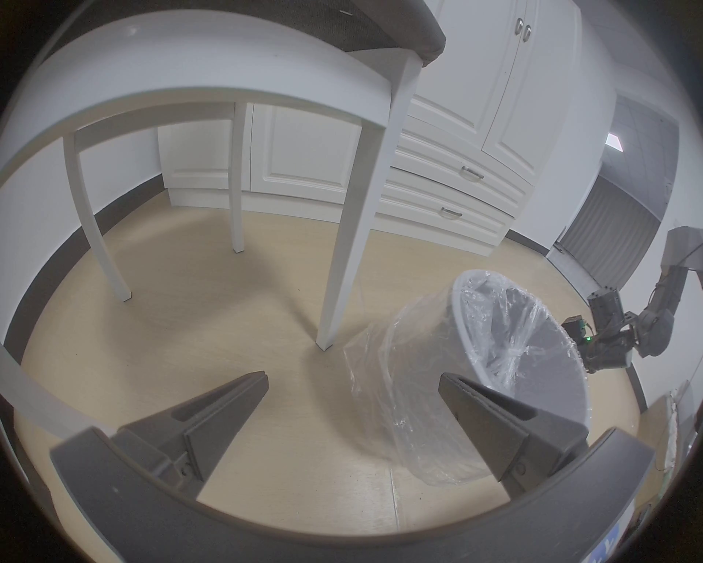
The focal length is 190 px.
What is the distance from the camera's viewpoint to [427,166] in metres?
0.586

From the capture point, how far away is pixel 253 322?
1.159 feet

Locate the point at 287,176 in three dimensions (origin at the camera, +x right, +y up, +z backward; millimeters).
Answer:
(-220, 370, -595)

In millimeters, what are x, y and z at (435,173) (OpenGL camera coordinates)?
(313, 402, -603)

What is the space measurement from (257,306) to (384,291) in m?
0.324

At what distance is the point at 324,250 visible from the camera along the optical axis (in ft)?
1.934

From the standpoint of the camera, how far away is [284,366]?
12.11 inches

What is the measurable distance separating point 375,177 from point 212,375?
371 mm

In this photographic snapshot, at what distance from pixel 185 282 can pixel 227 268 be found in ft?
0.371

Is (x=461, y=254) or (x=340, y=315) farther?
(x=461, y=254)

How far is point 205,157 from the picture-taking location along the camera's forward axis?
0.490 m

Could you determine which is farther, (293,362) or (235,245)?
(235,245)

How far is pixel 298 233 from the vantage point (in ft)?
2.062

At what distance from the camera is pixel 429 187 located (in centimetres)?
64.5

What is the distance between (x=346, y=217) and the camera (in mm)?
186

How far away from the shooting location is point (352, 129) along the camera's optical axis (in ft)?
1.646

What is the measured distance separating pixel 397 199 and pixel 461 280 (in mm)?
587

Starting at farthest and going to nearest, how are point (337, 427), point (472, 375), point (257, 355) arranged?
point (257, 355), point (337, 427), point (472, 375)

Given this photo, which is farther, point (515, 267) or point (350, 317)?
point (515, 267)

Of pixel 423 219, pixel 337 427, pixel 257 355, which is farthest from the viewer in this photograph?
pixel 423 219

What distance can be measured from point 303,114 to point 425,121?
1.281 ft

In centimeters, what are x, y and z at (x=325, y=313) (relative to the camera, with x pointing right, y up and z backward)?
(-3.8, -4.7, -28.7)
